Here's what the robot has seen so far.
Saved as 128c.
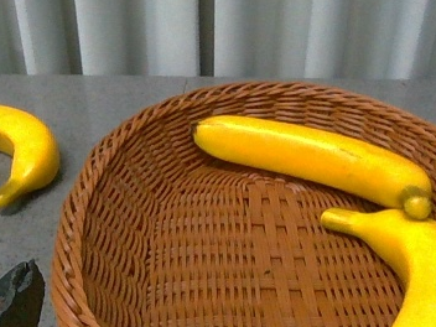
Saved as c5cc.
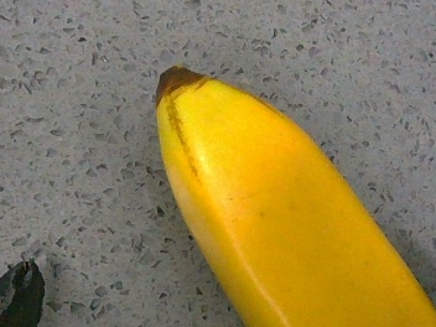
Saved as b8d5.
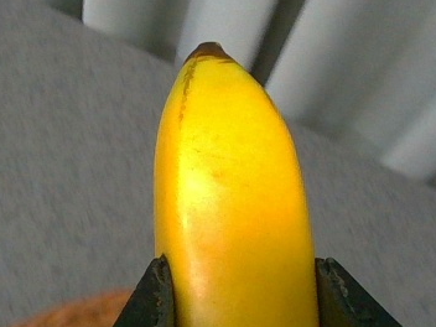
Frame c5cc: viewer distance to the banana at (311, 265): 97 millimetres
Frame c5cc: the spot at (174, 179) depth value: 105 millimetres
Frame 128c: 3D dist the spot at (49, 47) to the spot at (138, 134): 348 millimetres
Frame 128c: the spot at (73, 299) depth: 218 millimetres
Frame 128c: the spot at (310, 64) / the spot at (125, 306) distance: 479 millimetres
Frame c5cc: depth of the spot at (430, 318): 98 millimetres
